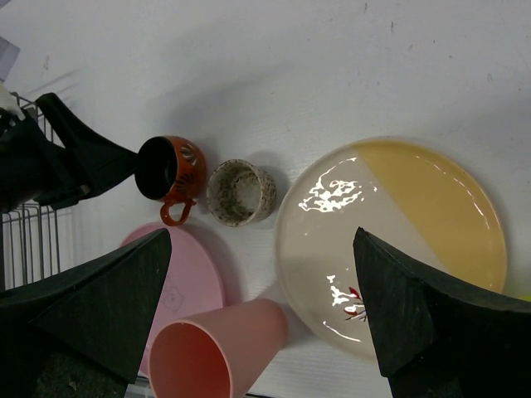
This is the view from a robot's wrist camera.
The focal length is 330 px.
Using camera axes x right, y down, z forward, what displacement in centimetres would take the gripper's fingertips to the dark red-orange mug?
[-12.9, -6.1, 25.9]
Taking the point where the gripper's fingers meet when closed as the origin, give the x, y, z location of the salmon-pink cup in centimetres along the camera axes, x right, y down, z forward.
[-1.1, 10.0, 13.8]
